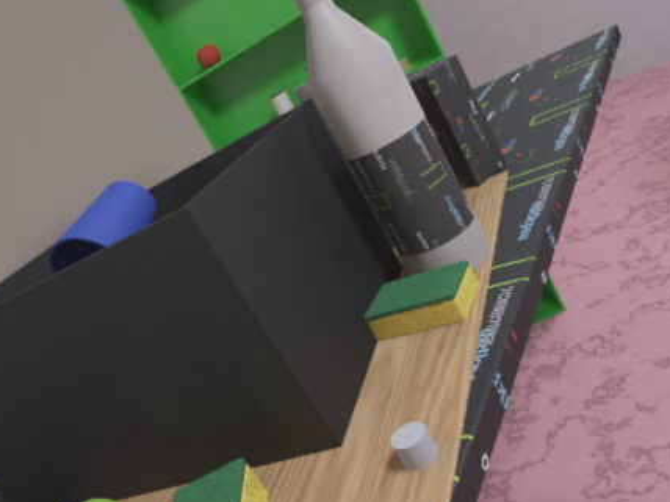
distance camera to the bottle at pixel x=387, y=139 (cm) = 60.7
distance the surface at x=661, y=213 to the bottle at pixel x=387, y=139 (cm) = 201.2
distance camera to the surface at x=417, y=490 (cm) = 41.0
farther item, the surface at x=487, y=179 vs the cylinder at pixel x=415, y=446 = surface at x=487, y=179
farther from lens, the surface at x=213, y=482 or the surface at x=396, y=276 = surface at x=396, y=276
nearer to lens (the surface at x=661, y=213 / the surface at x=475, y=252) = surface at x=475, y=252
